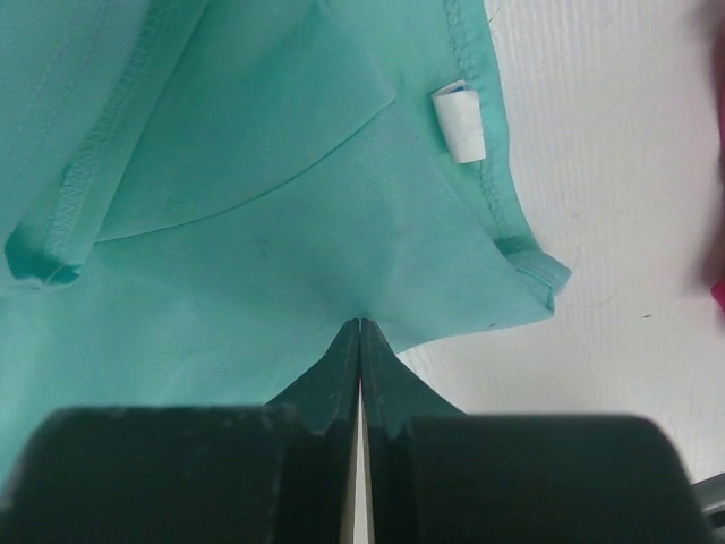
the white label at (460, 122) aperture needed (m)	0.015
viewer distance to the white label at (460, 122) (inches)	6.4
